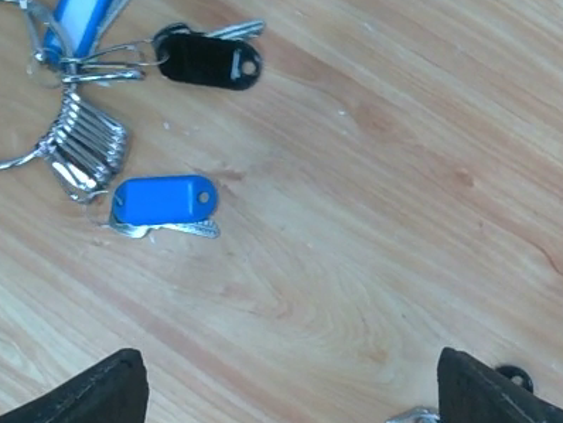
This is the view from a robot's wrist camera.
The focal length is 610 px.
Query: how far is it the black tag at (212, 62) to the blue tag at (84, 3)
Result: about 6.8 cm
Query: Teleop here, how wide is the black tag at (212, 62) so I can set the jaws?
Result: about 2.1 cm
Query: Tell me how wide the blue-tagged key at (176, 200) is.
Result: about 2.2 cm
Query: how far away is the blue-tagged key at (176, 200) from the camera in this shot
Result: about 28.3 cm
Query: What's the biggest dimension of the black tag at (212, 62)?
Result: about 5.0 cm
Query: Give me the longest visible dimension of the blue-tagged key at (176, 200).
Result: about 4.9 cm
